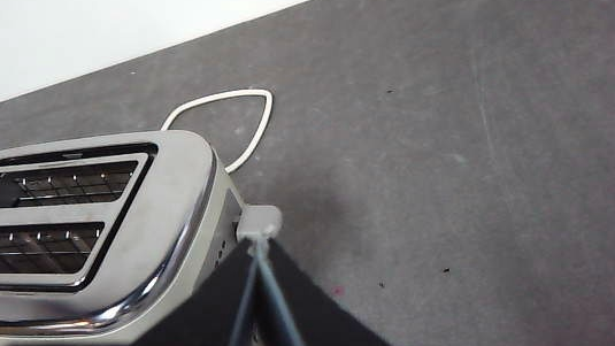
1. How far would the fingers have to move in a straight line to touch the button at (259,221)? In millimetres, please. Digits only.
209
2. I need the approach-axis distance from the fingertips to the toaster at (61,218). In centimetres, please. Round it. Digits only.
17
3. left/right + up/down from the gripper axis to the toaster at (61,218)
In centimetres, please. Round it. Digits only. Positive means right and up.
[-13, -9]
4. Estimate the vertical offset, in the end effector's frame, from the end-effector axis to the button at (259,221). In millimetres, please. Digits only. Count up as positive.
-97
